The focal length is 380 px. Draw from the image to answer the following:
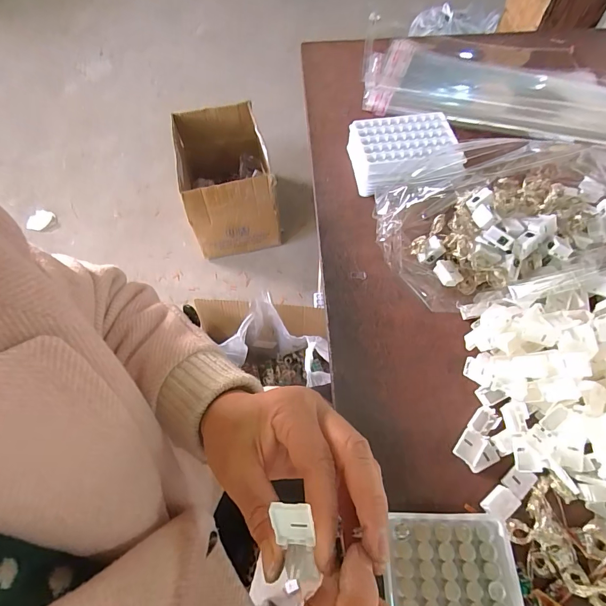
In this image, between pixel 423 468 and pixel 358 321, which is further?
pixel 358 321

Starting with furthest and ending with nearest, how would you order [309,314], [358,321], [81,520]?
[309,314], [358,321], [81,520]

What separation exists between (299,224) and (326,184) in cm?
91.9

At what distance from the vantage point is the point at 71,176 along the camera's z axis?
161.7 cm

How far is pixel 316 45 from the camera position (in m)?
0.64

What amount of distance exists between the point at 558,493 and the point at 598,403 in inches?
3.13

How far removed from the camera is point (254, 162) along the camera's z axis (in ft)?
3.74

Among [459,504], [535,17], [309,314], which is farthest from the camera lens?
[535,17]

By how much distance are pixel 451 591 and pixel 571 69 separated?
74.8 centimetres

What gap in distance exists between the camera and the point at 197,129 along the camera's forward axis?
129.3 centimetres

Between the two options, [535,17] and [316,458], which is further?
[535,17]

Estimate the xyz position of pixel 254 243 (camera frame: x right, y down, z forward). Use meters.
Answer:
(-0.167, -0.208, 1.283)

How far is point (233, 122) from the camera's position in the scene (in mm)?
1233

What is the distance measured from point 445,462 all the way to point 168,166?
1.43 meters

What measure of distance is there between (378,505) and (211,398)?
131 millimetres

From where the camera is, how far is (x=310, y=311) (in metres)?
0.89

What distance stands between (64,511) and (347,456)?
0.14m

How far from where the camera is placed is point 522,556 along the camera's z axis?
29.5 centimetres

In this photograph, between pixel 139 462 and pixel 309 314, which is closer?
pixel 139 462

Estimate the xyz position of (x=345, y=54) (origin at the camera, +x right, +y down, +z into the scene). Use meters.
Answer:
(0.067, -0.401, 0.594)

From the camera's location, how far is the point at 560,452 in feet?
1.05

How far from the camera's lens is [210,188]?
1.05 metres

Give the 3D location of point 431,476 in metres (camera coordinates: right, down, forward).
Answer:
(0.113, 0.151, 0.333)
